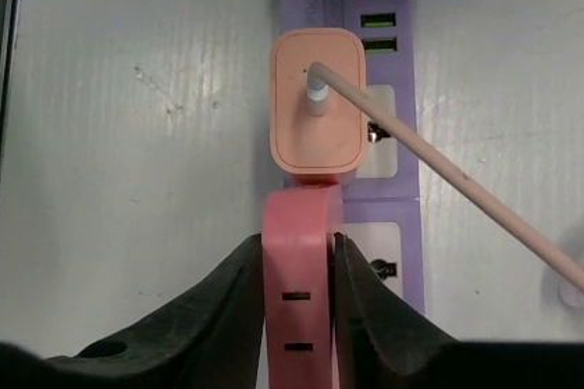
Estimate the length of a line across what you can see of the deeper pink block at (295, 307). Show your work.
Real size ≈ 1.6 cm
Edge pixels: (265, 308), (329, 307)
Size in pixels = sqrt((329 - 265)^2 + (308 - 307)^2) = 64 px
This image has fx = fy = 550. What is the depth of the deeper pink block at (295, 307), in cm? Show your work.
Distance = focal length * real size / size in pixels = 550 * 1.6 / 64 = 13.8 cm
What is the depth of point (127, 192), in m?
0.23
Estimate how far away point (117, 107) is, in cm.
23.2
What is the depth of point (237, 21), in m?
0.23
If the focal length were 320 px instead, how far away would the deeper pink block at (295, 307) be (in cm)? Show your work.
Distance = focal length * real size / size in pixels = 320 * 1.6 / 64 = 8.0 cm
